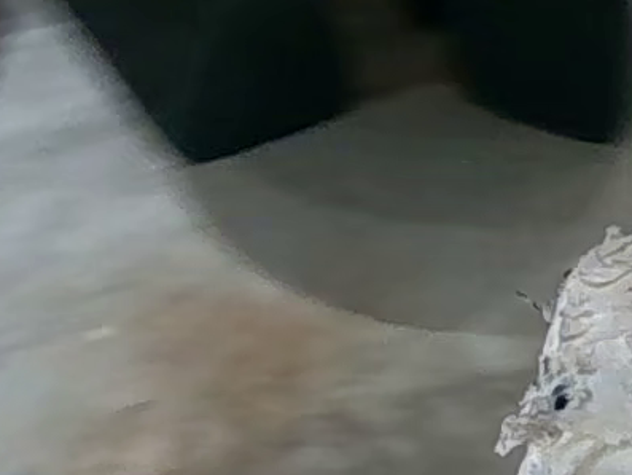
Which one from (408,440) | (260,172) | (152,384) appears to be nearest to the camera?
(408,440)

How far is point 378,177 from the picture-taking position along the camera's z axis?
1.20 m

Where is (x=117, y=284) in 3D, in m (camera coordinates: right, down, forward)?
(-0.204, 0.054, 1.191)

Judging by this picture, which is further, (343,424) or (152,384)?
(152,384)

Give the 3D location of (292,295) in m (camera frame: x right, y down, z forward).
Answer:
(-0.020, 0.061, 1.094)

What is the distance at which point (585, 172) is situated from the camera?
111.3cm

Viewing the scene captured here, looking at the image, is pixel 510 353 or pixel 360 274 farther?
pixel 360 274

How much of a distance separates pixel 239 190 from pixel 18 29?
0.61 m

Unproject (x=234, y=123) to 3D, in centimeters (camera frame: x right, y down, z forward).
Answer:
(-8.7, -13.1, 128.5)

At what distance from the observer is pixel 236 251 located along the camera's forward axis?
1178 millimetres

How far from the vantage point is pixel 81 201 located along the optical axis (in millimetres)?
1325

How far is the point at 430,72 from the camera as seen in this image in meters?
1.34

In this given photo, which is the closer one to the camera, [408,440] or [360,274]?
[408,440]

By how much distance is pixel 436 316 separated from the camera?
1.01 meters

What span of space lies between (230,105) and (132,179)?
158mm

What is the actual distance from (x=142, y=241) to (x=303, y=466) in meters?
0.41

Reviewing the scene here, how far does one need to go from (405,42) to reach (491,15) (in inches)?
11.48

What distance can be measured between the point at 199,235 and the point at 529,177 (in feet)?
1.22

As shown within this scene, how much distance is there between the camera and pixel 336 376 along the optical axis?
994mm

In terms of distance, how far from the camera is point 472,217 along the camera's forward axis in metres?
1.11

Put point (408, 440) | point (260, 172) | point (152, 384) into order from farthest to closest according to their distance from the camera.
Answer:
point (260, 172) > point (152, 384) > point (408, 440)

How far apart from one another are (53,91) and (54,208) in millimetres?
268

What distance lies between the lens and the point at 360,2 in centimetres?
150.1
